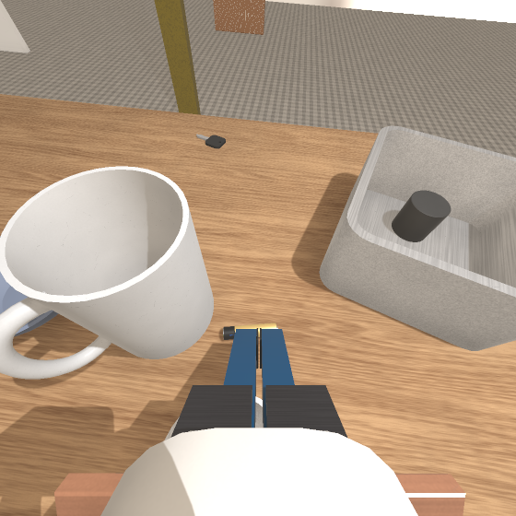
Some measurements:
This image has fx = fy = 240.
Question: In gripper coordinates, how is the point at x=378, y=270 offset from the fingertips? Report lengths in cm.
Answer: That's 8.9 centimetres to the right, 4.4 centimetres up and 2.5 centimetres forward.

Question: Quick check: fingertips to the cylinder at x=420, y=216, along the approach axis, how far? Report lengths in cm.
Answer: 8.6 centimetres.

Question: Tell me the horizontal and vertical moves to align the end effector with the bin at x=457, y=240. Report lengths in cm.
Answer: 21.9 centimetres to the right and 6.1 centimetres up, roughly.

